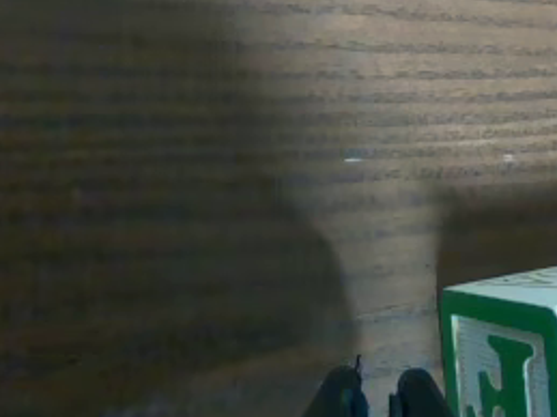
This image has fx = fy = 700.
> The surface at (377, 54) is how far from the camera?
11.3 cm
> How far away does the surface at (338, 185) sit from the point where this was shot?
11.0 cm
> For this image, determine the depth of the surface at (327, 299).
11.0 cm
> Quick one: depth of the surface at (319, 302)?
10.9 cm
> If I'm looking through this camera, how far away is the surface at (358, 117)?
11.1 cm
